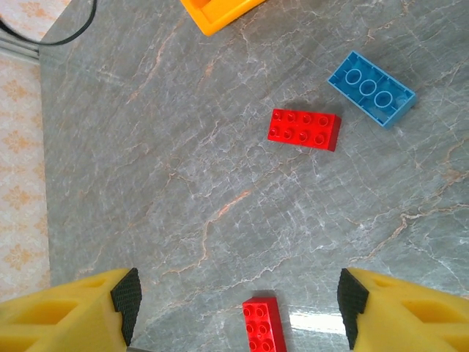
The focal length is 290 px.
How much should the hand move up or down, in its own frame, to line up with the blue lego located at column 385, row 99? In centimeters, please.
up: 2.6 cm

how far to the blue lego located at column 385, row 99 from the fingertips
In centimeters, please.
20.1 cm

